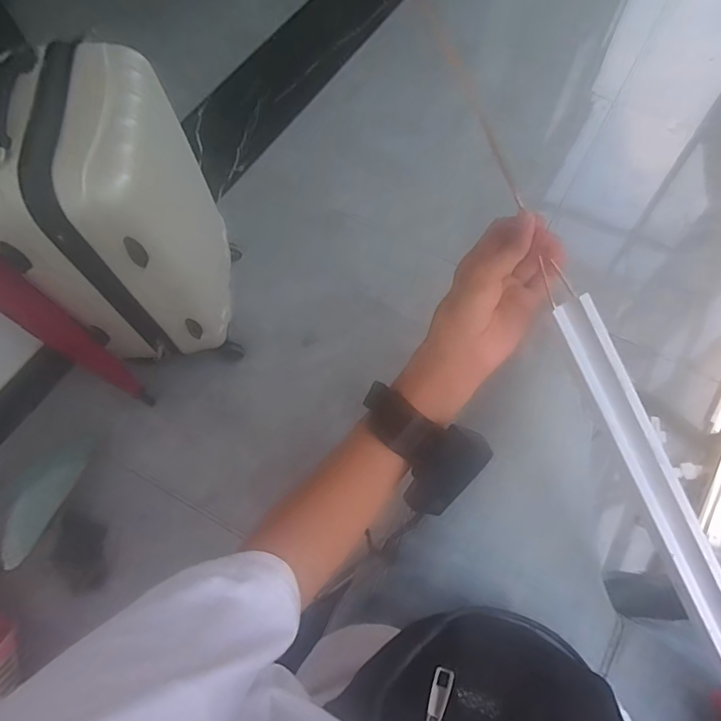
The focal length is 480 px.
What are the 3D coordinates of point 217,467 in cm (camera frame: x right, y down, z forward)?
(-30.4, 23.3, 104.0)

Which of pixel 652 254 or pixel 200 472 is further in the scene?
pixel 652 254

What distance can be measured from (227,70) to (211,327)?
1.043 metres

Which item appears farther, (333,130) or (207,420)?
(333,130)

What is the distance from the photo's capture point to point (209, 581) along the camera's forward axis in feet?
1.019

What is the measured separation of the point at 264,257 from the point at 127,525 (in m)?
0.639

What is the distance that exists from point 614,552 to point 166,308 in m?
0.826

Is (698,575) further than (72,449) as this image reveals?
No

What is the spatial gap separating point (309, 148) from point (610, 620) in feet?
4.094

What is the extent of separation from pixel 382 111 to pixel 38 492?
1168 millimetres

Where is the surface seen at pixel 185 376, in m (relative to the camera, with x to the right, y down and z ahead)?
(-0.368, 0.038, 1.046)

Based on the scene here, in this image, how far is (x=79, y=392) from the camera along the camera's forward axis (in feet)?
3.446

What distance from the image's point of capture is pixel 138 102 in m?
0.742

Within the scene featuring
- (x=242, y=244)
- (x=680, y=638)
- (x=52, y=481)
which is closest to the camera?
(x=680, y=638)

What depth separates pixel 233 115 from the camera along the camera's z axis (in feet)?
4.923

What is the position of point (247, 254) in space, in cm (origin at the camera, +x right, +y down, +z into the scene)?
(-27.0, -25.1, 119.6)

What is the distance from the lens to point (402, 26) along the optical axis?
166.1 cm

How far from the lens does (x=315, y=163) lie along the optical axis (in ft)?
4.139

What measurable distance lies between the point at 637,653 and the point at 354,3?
202.2cm

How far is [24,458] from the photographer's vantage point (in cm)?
108.6

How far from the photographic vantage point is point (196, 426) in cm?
106.1

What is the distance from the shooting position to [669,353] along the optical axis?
1130 millimetres

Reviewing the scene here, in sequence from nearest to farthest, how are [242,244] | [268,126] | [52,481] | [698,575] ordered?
[698,575] < [52,481] < [242,244] < [268,126]
